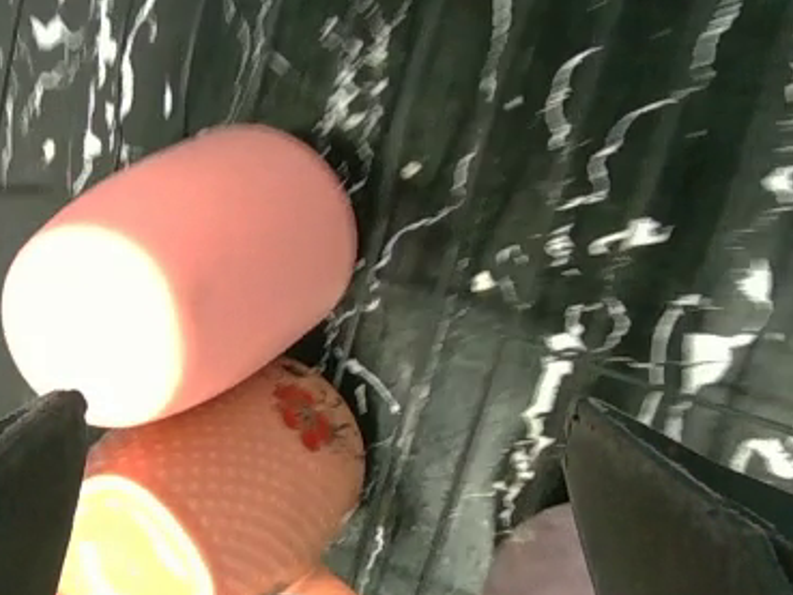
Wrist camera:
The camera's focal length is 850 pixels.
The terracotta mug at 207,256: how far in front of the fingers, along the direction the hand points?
Roughly 6.0 centimetres.
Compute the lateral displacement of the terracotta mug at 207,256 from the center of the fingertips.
2.7 centimetres to the left.
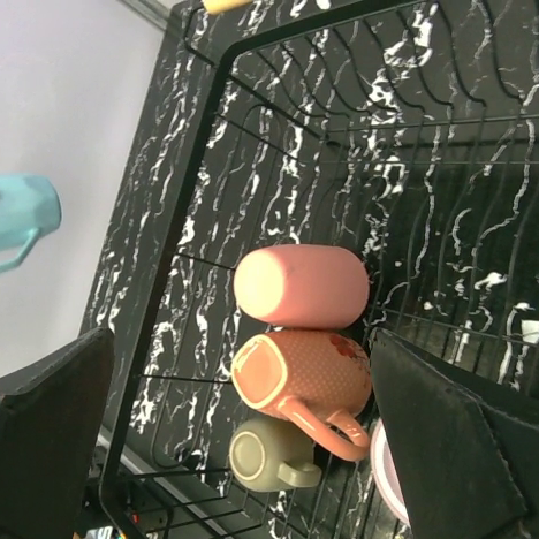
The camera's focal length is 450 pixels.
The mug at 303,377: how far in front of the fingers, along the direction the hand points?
Roughly 7.5 centimetres.
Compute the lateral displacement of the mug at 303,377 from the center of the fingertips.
4.6 centimetres to the right.
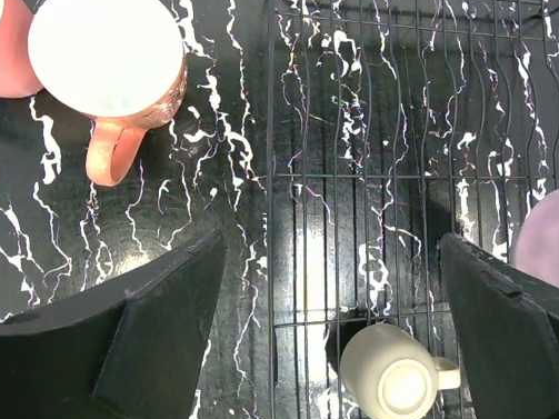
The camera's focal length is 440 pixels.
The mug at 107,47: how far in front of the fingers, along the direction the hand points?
Roughly 14.0 centimetres.
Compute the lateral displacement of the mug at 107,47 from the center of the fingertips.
13.4 centimetres to the left.
